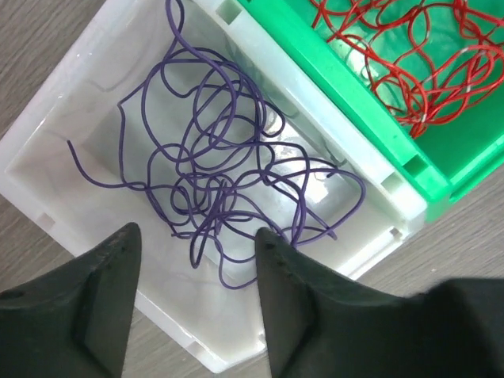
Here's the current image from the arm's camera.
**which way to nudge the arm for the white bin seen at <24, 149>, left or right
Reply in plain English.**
It's left for the white bin seen at <24, 149>.

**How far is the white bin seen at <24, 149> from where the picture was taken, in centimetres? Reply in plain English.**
Depth: 14.1 centimetres.

